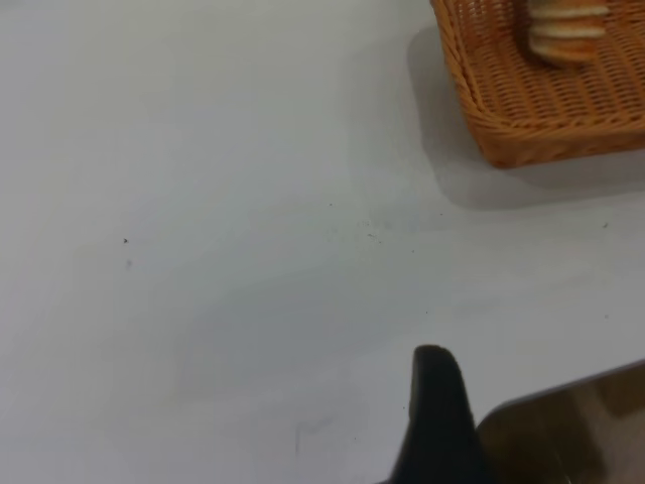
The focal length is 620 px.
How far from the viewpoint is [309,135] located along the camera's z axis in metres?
0.51

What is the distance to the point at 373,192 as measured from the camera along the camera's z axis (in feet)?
1.56

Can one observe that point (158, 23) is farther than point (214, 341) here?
Yes

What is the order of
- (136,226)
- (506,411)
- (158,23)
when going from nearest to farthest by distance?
(506,411)
(136,226)
(158,23)

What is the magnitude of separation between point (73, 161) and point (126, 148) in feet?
0.14

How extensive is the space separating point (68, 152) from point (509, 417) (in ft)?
1.30

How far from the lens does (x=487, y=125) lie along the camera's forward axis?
0.40 m

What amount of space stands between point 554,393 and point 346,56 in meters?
0.34

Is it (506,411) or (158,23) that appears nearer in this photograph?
(506,411)

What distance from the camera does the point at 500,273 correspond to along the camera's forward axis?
0.43 meters

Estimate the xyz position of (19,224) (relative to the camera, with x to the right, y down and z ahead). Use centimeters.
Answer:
(-23.8, -1.9, 47.9)

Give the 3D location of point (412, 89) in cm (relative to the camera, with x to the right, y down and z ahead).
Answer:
(7.2, -13.7, 53.2)

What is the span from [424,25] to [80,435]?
1.457ft

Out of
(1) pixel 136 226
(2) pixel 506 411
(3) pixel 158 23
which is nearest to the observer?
(2) pixel 506 411

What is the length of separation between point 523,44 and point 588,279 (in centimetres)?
22.0

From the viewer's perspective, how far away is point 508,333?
407mm

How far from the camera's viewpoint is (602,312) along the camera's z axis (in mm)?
408

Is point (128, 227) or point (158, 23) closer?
point (128, 227)

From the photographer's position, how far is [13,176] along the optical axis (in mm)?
504

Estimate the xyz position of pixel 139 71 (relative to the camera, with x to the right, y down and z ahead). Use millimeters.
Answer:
(-172, -161, 564)

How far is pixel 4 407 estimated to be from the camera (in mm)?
404

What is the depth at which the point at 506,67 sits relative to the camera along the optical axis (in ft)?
1.70

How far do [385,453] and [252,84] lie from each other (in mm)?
497
